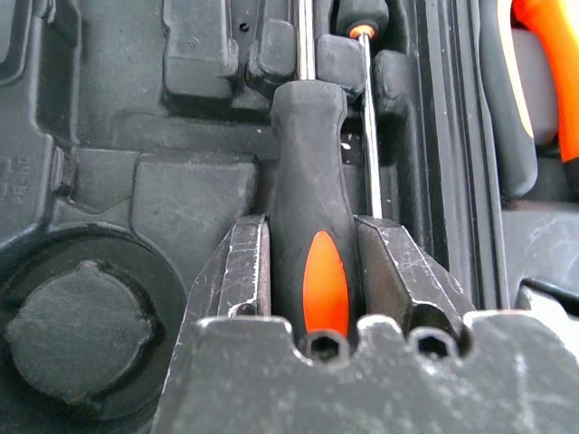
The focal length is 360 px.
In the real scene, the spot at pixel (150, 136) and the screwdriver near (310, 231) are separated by 0.067 m, point to point.
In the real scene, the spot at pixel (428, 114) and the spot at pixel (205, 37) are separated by 0.076 m, point to point.
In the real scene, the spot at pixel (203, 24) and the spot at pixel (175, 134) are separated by 0.036 m, point to point.
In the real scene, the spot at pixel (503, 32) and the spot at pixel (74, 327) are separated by 0.165 m, point to point.
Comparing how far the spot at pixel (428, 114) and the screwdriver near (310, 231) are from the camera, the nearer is the screwdriver near (310, 231).
